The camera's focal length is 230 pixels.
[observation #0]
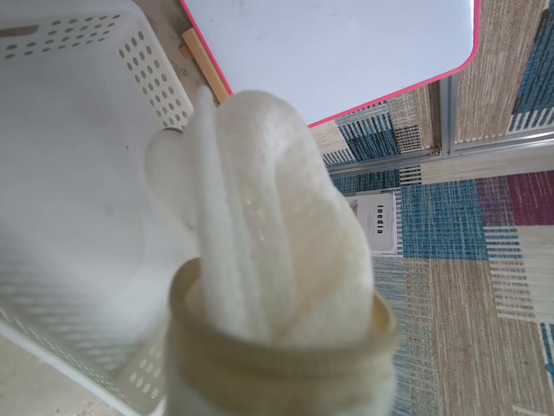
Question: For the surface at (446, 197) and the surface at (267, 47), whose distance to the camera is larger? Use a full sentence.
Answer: Of the surface at (446, 197) and the surface at (267, 47), the one farther from the camera is the surface at (446, 197).

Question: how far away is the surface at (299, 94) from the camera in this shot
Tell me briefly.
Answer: The surface at (299, 94) sits 359 millimetres from the camera.

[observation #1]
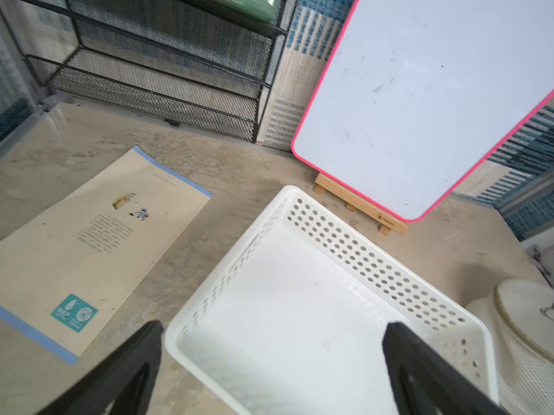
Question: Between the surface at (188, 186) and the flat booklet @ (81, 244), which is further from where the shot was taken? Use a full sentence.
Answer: Of the flat booklet @ (81, 244) and the surface at (188, 186), the more remote from the camera is the surface at (188, 186).

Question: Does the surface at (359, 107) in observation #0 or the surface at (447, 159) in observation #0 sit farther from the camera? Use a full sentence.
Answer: Comparing the surface at (359, 107) in observation #0 with the surface at (447, 159) in observation #0, the object at greater depth is the surface at (447, 159) in observation #0.

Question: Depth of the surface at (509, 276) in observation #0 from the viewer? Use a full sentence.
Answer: The distance from the camera to the surface at (509, 276) in observation #0 is 538 millimetres.

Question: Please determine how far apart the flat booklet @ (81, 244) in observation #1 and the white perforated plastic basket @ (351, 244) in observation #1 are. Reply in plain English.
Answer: Straight-line distance, the flat booklet @ (81, 244) in observation #1 to the white perforated plastic basket @ (351, 244) in observation #1: 362 millimetres.

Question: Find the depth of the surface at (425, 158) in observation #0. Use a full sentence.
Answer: In camera coordinates, the surface at (425, 158) in observation #0 has a depth of 716 millimetres.

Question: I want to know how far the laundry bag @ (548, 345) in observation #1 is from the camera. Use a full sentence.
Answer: The distance between the lens and the laundry bag @ (548, 345) in observation #1 is 351 millimetres.

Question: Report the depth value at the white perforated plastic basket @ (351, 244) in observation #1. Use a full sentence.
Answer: The white perforated plastic basket @ (351, 244) in observation #1 sits 346 millimetres from the camera.

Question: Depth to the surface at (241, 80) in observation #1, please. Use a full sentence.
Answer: The surface at (241, 80) in observation #1 appears at a camera distance of 409 millimetres.

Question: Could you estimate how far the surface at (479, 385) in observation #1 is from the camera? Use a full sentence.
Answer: The distance between the lens and the surface at (479, 385) in observation #1 is 287 millimetres.

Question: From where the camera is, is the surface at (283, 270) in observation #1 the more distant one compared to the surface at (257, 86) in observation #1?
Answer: No

